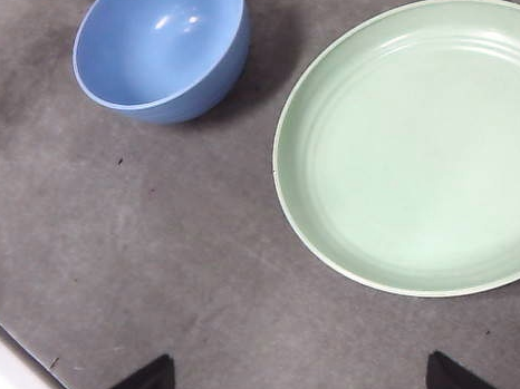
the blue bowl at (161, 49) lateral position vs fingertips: left: 4.5 inches
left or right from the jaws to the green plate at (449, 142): right
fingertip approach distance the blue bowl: 13.5 inches
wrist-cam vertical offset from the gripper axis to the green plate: up: 0.8 inches
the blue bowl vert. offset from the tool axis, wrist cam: up: 3.0 inches
